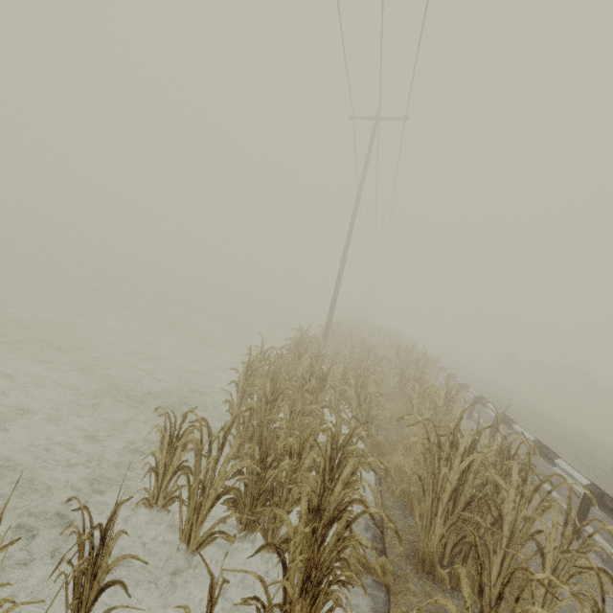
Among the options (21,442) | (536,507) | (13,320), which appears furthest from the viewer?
(13,320)

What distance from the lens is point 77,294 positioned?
1446cm

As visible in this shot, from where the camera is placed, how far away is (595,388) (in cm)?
2642

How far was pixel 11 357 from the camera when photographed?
6766 millimetres

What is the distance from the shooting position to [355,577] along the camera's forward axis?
2.46m

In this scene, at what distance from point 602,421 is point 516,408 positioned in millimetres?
9508

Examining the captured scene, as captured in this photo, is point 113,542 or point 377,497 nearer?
point 113,542

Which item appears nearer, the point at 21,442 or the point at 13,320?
the point at 21,442

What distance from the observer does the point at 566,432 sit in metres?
13.0

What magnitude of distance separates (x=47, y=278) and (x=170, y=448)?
17.7 meters

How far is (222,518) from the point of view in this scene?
323 centimetres

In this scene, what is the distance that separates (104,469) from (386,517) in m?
4.08

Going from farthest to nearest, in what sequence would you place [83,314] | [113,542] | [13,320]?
[83,314] > [13,320] > [113,542]

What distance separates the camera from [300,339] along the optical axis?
10570 mm

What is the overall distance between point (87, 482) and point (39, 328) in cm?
709

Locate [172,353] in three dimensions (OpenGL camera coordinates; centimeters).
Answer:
(-439, -156, -1006)

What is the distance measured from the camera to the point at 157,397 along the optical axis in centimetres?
691

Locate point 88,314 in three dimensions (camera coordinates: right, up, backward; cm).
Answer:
(-831, -31, -1170)

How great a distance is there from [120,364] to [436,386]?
8.17 meters

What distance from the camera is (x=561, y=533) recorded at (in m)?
3.34

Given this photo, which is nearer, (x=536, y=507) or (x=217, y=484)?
(x=217, y=484)
